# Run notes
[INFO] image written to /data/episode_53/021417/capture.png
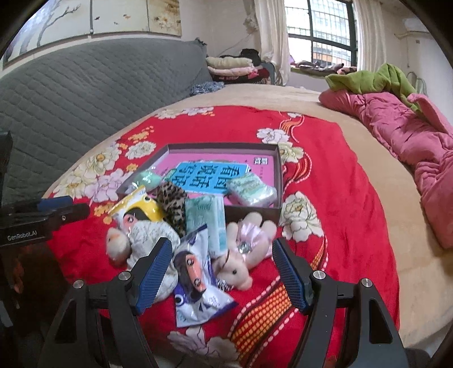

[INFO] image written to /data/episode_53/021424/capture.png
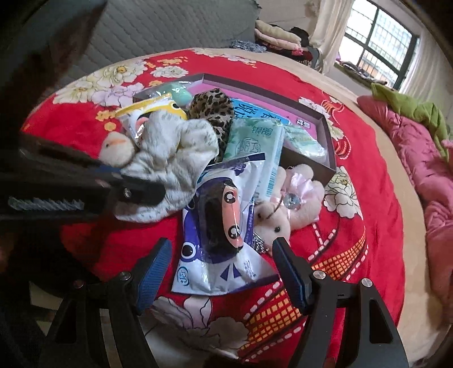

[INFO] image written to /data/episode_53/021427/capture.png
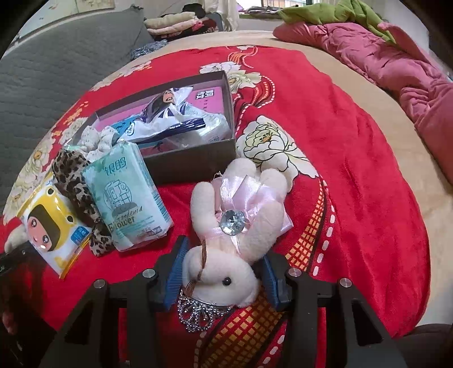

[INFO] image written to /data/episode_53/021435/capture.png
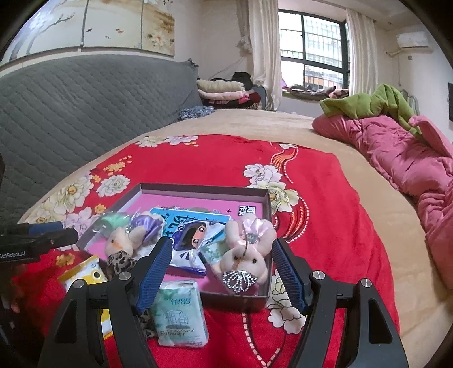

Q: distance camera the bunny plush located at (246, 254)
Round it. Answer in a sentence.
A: The bunny plush located at (246, 254) sits about 6 inches away.
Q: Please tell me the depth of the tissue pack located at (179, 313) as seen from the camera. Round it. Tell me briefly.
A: Roughly 5 inches from the viewpoint.
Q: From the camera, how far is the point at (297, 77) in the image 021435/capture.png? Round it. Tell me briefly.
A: Depth: 103 inches.
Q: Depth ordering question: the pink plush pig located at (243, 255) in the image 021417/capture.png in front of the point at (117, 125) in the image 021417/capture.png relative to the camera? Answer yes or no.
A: yes
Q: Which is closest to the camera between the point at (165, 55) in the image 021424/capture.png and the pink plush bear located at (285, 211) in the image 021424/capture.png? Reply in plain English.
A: The pink plush bear located at (285, 211) in the image 021424/capture.png, by the look of it.
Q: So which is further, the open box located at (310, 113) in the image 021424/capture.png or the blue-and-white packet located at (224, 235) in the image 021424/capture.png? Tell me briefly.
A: The open box, I'd say.
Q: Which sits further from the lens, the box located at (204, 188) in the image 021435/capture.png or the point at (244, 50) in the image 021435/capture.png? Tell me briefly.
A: Probably the point at (244, 50) in the image 021435/capture.png.
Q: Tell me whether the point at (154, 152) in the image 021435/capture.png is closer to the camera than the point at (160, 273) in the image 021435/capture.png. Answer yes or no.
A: no
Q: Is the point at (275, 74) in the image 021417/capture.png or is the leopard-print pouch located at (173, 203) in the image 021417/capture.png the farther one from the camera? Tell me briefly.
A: The point at (275, 74) in the image 021417/capture.png, I'd say.
